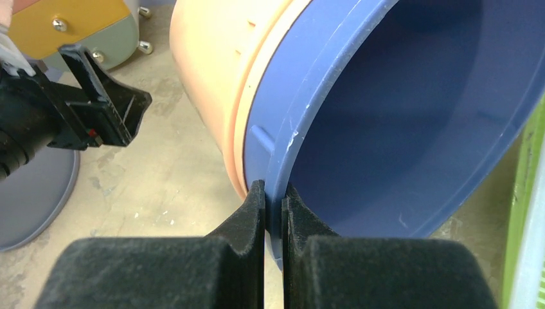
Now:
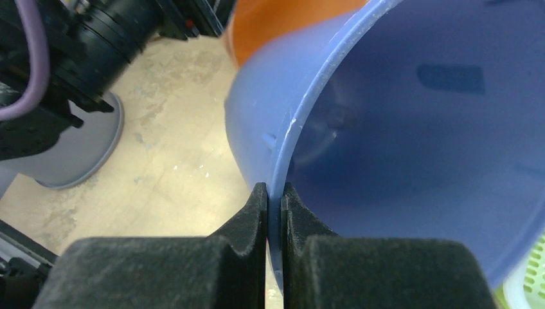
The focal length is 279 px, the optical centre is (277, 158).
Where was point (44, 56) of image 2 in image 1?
moved
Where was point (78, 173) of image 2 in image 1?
[26, 231]
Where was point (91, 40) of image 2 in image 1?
moved
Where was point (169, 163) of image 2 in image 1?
[129, 210]
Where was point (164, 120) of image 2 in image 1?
[123, 160]
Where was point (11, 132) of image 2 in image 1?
moved
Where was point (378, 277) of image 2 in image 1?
on the gripper
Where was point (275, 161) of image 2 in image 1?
moved
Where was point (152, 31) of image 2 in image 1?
moved
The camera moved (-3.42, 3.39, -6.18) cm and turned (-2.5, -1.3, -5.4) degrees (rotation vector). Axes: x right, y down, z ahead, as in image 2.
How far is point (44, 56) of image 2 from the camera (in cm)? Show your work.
In image 1: it moved, so can't triangulate
Estimated depth ≈ 20.3 cm
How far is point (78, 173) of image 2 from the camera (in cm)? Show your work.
In image 1: (26, 231)
Lens distortion: small
With the camera's turn undone = (26, 231) rotated by (2.5, 1.3, 5.4) degrees = (34, 194)
Shift in x = 34 - 78 = -44 px
Pixels from centre = 34 - 277 = -243 px
Depth = (focal length × move right - pixels from centre × move ahead) / shift = (279 × (-3.42) - (-243) × (-6.18)) / (-44) = (-954.18 - 1501.74) / (-44) = -2455.92 / (-44) = 55.8 cm
